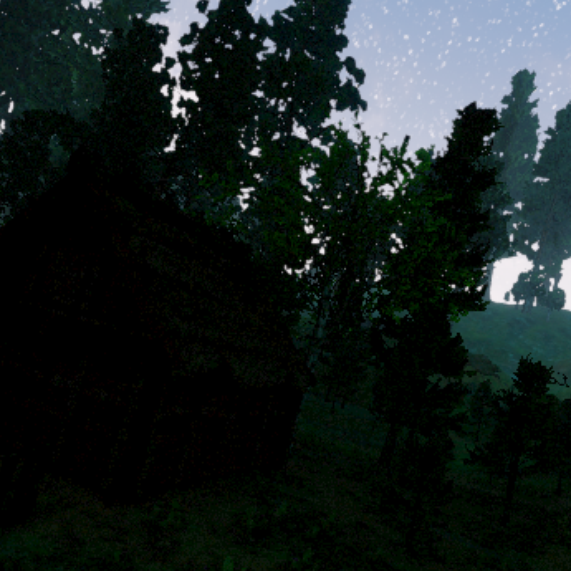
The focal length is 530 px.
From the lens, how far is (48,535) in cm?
968

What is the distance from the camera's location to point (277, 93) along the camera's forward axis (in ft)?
218

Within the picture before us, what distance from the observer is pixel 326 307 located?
23.0 m

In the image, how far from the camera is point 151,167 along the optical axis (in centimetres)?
6770

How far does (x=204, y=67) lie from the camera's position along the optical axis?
59.5m

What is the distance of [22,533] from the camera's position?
31.3 ft

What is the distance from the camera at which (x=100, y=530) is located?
1035 cm

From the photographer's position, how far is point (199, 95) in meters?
63.0

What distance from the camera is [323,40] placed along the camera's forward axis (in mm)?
71655
